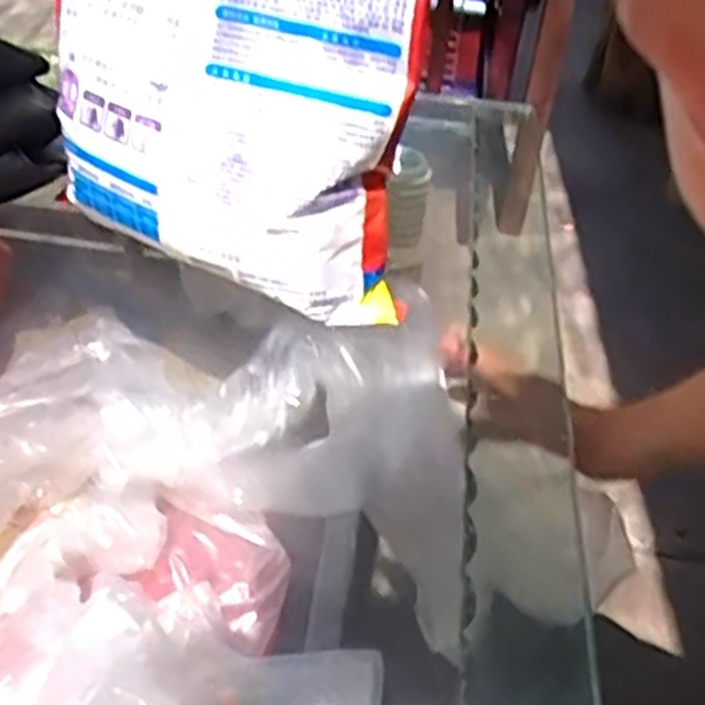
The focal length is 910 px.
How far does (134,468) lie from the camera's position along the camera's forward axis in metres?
0.542

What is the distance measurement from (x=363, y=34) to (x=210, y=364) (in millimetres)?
297

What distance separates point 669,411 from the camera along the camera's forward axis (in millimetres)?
596

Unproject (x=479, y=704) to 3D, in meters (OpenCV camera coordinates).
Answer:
(0.053, 0.147, 0.398)

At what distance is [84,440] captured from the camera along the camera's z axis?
1.855 ft

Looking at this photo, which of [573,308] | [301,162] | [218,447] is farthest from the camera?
[573,308]

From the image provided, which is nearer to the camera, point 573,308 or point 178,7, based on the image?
point 178,7

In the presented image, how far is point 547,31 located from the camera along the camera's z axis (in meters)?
1.772

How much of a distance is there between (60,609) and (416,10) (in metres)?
0.382

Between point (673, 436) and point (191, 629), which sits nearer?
point (191, 629)

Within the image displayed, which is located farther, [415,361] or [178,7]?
[415,361]

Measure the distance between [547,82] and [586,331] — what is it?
515mm

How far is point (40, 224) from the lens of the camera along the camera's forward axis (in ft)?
2.637

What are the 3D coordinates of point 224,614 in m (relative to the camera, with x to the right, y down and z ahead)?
(-0.077, 0.154, 0.546)

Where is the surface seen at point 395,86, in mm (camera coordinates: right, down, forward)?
(23, -145, 488)

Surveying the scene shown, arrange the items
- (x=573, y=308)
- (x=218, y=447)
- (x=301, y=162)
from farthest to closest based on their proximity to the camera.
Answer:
(x=573, y=308), (x=218, y=447), (x=301, y=162)

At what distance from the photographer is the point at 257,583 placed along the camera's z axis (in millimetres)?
569

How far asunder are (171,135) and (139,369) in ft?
0.476

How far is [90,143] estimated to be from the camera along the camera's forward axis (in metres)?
0.568

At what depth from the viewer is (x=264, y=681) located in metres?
0.492

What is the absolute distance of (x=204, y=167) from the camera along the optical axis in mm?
528

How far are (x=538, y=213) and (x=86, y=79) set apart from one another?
1.602 m
